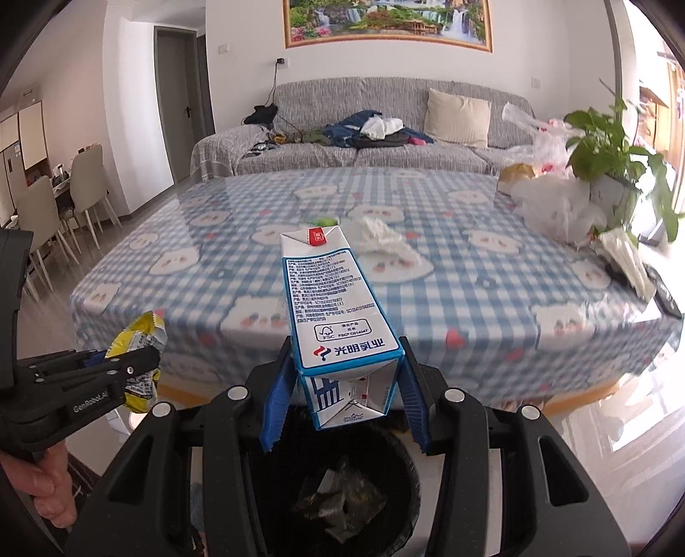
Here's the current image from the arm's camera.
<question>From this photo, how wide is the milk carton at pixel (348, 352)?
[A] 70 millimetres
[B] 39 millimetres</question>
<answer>[B]</answer>
